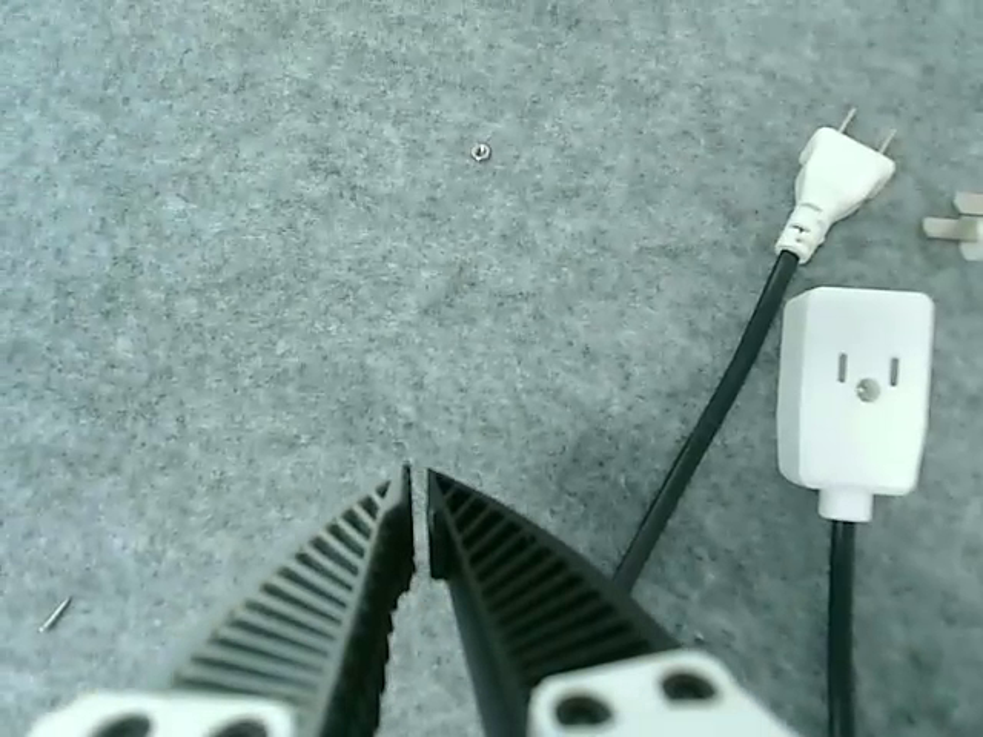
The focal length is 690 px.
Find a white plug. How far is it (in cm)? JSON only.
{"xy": [837, 171], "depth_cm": 19.0}
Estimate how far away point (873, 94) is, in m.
0.209
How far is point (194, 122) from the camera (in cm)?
21.7
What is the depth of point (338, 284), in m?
0.201
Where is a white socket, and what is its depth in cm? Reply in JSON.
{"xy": [856, 386], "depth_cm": 16.6}
